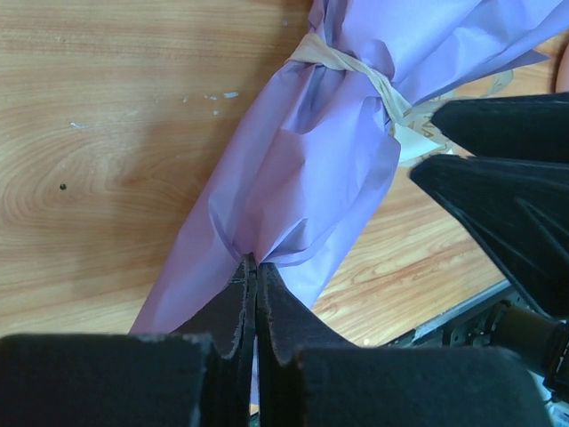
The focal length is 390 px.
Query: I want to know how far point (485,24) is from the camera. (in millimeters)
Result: around 163 mm
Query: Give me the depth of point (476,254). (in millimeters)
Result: around 421 mm
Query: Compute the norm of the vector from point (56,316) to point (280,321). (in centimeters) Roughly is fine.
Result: around 14 cm
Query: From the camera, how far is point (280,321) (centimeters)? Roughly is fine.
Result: around 8 cm
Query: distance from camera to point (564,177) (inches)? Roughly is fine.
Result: around 5 in
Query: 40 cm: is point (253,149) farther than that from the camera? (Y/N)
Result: N
